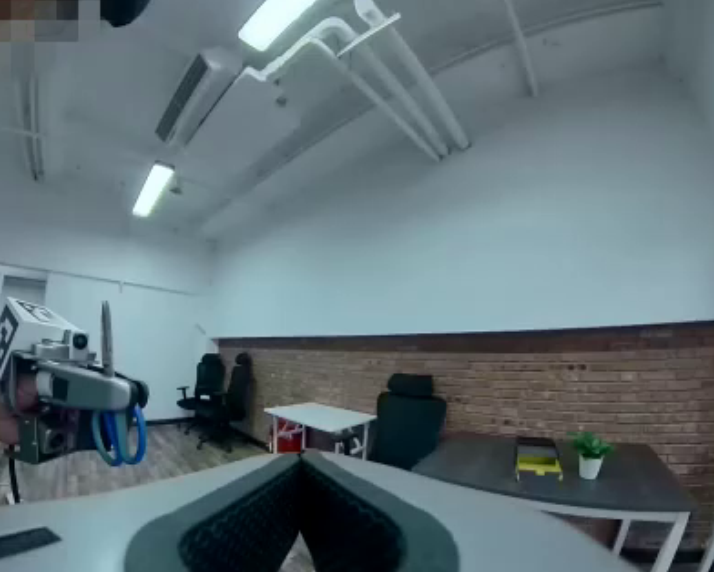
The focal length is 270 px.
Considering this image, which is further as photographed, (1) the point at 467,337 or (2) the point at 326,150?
(2) the point at 326,150

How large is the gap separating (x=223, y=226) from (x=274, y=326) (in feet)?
6.227

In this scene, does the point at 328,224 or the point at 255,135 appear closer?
the point at 255,135

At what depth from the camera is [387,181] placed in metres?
2.296

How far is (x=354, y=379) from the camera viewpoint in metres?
2.289

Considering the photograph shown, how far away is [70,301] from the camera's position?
234.1 centimetres

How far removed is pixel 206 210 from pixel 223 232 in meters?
0.565

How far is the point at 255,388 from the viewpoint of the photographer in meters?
3.098

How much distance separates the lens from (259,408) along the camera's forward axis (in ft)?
9.795

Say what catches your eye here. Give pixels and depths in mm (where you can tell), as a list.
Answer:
- plant (589, 452)
- black chair (407, 418): 1766 mm

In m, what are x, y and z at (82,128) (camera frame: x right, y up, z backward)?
(-2.511, 1.648, -1.694)

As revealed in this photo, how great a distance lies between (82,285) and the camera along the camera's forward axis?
8.192ft

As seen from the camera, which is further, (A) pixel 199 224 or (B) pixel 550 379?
(A) pixel 199 224

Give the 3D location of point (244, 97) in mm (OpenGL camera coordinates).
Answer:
(-615, 1147, -1407)

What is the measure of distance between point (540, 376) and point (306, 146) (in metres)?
2.471

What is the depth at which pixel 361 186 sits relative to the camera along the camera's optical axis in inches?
96.66

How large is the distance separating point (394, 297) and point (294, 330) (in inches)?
44.91

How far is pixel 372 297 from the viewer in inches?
86.10
